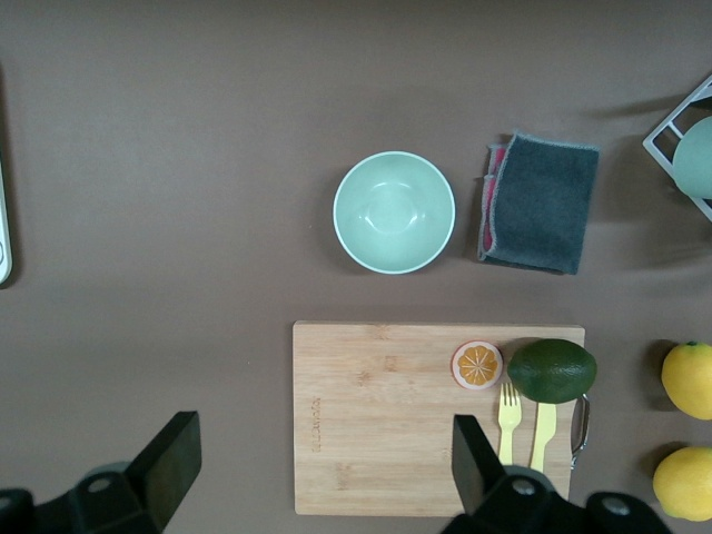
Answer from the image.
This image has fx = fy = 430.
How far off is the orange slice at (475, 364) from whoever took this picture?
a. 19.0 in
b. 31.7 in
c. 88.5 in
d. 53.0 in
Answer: a
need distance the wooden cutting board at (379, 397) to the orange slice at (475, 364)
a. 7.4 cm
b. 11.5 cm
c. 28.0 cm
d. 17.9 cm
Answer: b
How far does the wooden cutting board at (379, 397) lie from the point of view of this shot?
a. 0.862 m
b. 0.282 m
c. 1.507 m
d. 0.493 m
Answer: d
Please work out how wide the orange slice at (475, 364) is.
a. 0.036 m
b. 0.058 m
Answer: b
